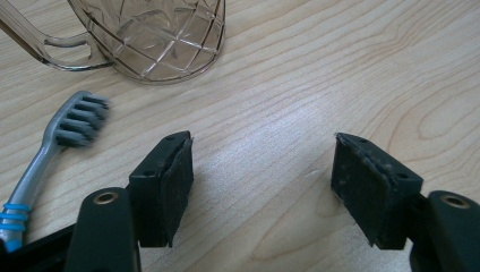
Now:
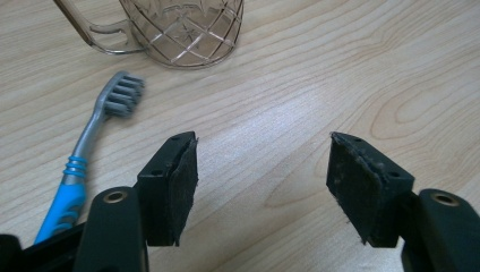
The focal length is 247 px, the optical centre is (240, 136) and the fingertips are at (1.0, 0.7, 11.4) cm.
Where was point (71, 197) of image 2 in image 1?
out of view
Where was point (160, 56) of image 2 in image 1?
[127, 70]
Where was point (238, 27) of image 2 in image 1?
[220, 31]
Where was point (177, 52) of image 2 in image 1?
[146, 65]
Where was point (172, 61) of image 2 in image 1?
[143, 76]
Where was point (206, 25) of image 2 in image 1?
[177, 32]
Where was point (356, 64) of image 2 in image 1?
[365, 66]
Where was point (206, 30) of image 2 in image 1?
[177, 37]
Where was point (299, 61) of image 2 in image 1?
[296, 67]
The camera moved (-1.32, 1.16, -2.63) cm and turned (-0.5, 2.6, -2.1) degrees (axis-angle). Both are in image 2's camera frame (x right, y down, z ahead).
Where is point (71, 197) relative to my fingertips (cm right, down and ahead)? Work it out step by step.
In image 1: out of view, so can't triangulate
Depth by eye ≈ 10.3 cm
Right of the camera = (x - centre x) × depth / focal length = (71 - 240) × 10.3 / 247 = -7.0 cm
Down from the camera = (y - centre y) × depth / focal length = (197 - 136) × 10.3 / 247 = 2.5 cm
From the fingertips = (right, down, depth) - fingertips = (-7.0, 2.5, 10.3) - (1.0, 0.7, 11.4) = (-8.0, 1.8, -1.1) cm
If I closed now, would that point be between the fingertips? no
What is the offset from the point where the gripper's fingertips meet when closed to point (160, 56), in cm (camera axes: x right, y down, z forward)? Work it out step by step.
In image 1: (127, 70)
Lens distortion: small
Corrected for the turn = (127, 70) rotated by (0.5, -2.6, 2.1) degrees = (115, 62)
Shift in x = 115 - 160 = -45 px
Pixels from centre = 115 - 240 = -125 px
Depth = (focal length × move right - pixels from centre × move ahead) / shift = (247 × (-1.32) - (-125) × (-2.63)) / (-45) = (-326.04 - 328.75) / (-45) = -654.79 / (-45) = 14.6 cm
Right of the camera = (x - centre x) × depth / focal length = (160 - 240) × 14.6 / 247 = -4.7 cm
Down from the camera = (y - centre y) × depth / focal length = (56 - 136) × 14.6 / 247 = -4.7 cm
From the fingertips = (right, down, depth) - fingertips = (-4.7, -4.7, 14.6) - (1.0, 0.7, 11.4) = (-5.7, -5.4, 3.2) cm
If I closed now, would that point be between the fingertips? no
